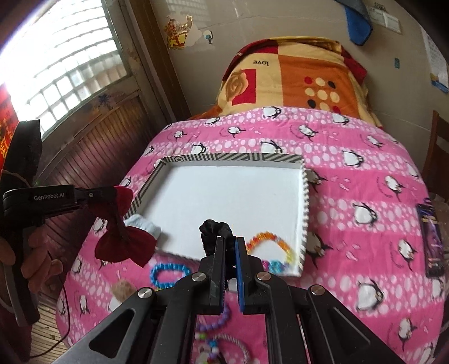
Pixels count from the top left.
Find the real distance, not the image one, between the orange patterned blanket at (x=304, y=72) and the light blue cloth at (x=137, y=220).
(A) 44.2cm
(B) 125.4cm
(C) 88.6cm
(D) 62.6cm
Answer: (D)
